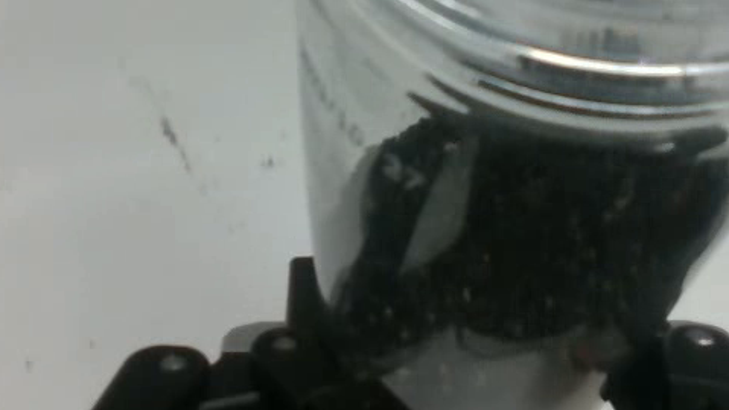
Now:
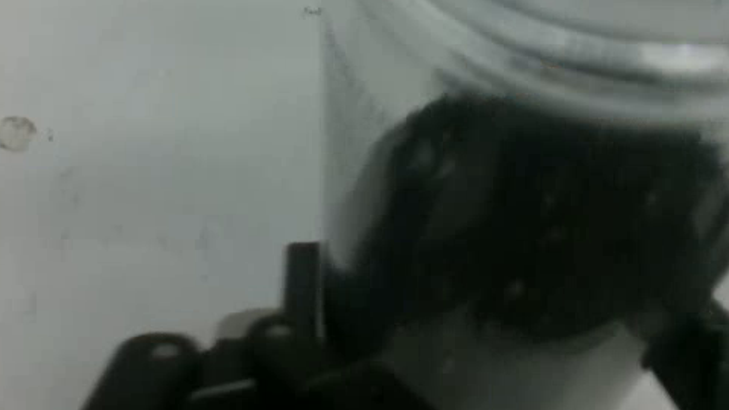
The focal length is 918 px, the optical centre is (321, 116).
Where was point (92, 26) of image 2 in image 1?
out of view
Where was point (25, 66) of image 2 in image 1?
out of view
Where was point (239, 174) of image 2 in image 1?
out of view
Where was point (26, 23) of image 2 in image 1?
out of view
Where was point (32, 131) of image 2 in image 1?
out of view
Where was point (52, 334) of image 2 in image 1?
out of view
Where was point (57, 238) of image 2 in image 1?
out of view
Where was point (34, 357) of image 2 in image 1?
out of view
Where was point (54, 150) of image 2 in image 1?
out of view
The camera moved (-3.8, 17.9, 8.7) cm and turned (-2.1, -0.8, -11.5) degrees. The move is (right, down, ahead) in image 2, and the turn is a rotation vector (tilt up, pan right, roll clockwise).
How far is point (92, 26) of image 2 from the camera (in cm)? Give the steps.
Same point in image 1: out of view, so can't triangulate
Depth ~ 32.2 cm
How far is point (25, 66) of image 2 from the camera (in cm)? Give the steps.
Same point in image 1: out of view, so can't triangulate
Depth ~ 31.3 cm
